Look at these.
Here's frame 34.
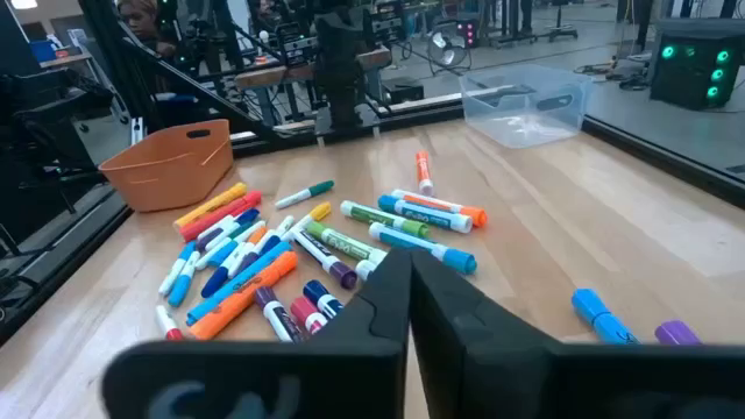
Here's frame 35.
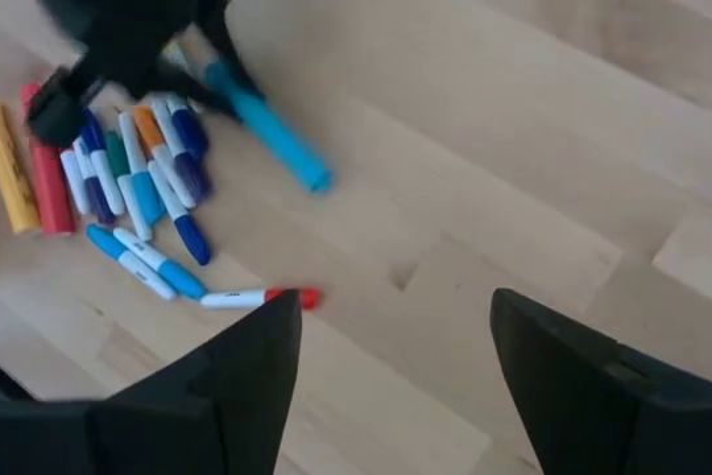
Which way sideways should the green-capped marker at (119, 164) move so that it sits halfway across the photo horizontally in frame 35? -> right
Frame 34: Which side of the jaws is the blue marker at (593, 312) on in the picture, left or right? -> right
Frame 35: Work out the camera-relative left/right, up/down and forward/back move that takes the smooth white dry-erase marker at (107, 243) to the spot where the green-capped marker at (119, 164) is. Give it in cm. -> right: 0.7; up: 5.9; forward: 0.3
